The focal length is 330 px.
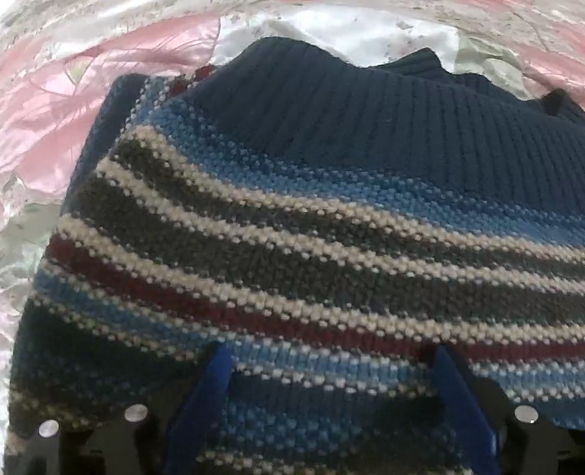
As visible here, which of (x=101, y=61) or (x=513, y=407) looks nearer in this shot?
(x=513, y=407)

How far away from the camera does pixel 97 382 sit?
100mm

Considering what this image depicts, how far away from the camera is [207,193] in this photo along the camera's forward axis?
0.137m

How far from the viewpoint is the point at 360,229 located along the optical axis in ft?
0.419

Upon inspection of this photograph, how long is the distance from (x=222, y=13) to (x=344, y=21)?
87 millimetres

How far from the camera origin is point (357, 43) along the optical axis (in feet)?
0.629

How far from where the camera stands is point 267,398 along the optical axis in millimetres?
102

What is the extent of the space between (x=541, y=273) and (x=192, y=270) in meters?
0.147

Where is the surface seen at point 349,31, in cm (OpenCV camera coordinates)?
(3.4, -14.0, 19.2)

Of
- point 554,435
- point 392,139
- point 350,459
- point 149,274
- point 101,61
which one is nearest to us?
point 554,435

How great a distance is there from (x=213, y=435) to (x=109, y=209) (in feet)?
0.306

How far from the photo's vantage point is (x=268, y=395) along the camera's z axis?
0.337 ft

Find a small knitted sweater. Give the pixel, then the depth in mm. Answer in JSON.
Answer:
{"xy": [330, 235], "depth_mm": 126}

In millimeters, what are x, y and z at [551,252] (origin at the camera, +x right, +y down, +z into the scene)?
(118, 4, 119)

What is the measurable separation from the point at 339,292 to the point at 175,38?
201 millimetres

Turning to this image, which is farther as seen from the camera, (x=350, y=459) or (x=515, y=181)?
(x=515, y=181)

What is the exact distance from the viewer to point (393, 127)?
0.149 m

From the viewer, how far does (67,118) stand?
0.178 m
